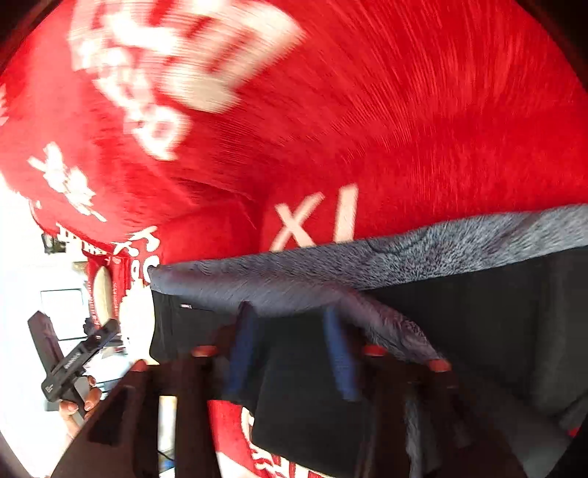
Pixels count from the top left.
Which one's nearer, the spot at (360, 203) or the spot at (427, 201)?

the spot at (427, 201)

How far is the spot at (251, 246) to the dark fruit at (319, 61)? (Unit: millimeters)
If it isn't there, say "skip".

skip

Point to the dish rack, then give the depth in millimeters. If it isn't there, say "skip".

skip

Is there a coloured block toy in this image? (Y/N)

N

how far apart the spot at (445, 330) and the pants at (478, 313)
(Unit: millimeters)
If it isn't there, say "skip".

22 millimeters

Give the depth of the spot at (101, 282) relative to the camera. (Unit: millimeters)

931 millimeters

